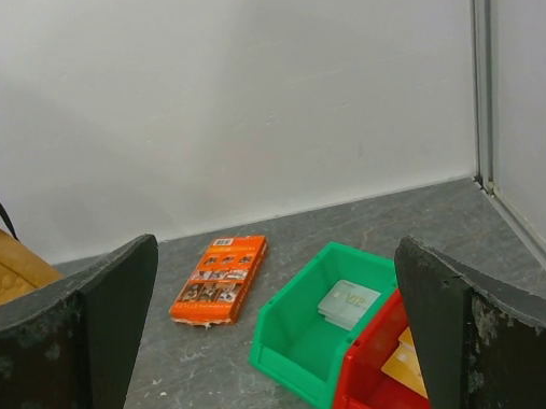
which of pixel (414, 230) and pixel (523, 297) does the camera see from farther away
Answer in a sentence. Out of pixel (414, 230) and pixel (523, 297), the one further from the camera is pixel (414, 230).
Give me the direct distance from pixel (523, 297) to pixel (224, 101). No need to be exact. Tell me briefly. As the crow flies, pixel (523, 297) to pixel (224, 101) is 0.69 m.
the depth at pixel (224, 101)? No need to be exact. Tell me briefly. The picture puts pixel (224, 101) at a depth of 0.73 m.
